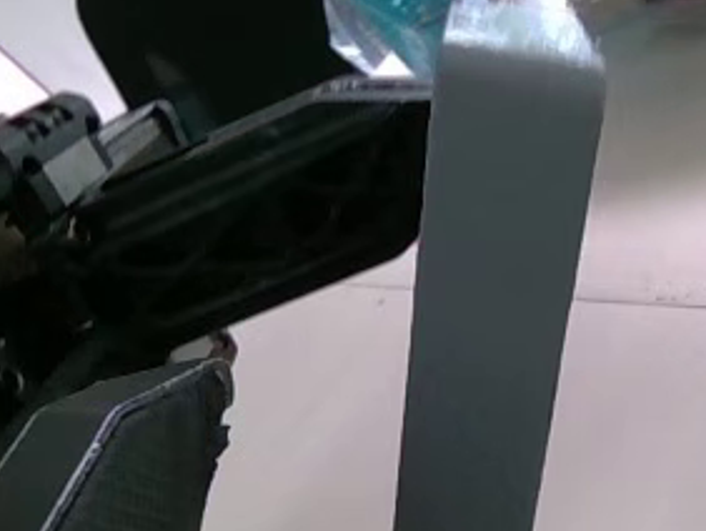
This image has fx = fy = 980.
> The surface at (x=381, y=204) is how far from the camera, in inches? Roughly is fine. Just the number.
6
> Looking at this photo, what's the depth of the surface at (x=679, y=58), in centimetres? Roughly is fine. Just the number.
47
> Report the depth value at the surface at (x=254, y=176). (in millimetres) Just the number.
153
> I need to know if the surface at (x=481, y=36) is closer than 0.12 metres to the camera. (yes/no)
Yes
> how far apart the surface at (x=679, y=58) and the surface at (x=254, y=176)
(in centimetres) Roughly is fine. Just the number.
37
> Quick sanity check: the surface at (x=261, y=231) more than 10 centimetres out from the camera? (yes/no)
Yes
